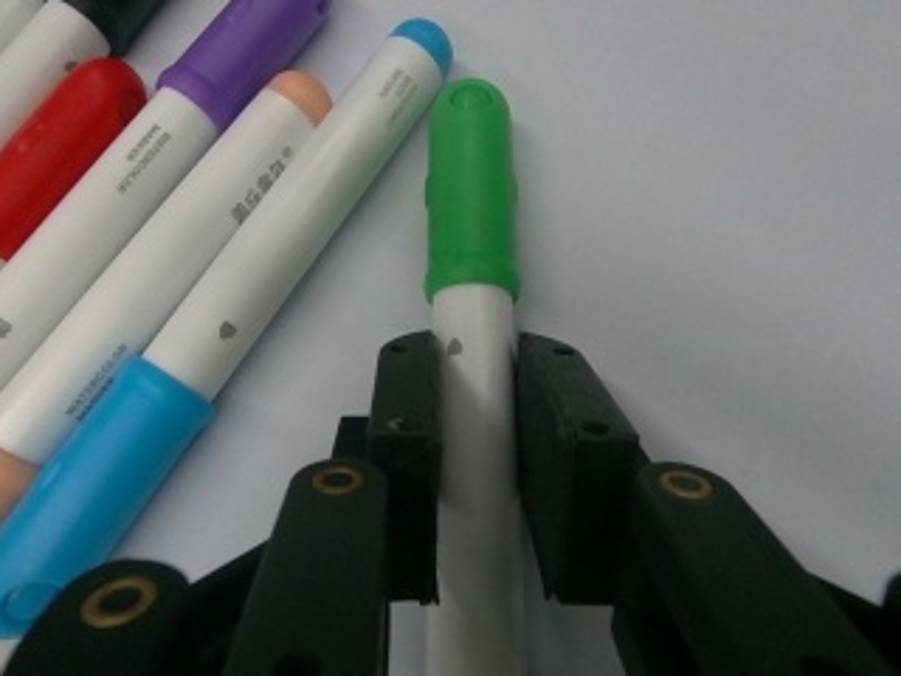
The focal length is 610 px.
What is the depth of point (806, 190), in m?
0.128
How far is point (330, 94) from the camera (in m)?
0.138
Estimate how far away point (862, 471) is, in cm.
11.0
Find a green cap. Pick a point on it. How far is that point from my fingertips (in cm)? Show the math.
Where the fingertips would meet: pixel (462, 374), depth: about 11.2 cm
Green cap: pixel (468, 181), depth: about 9.5 cm
Ahead = object depth - fingertip depth = 9.5 - 11.2 = -1.7 cm
Right of the fingertips: about 0.0 cm
Down from the fingertips: about -3.1 cm
Distance = sqrt(ahead^2 + right^2 + down^2) = sqrt((-1.7)^2 + 0.0^2 + (-3.1)^2) = 3.5 cm
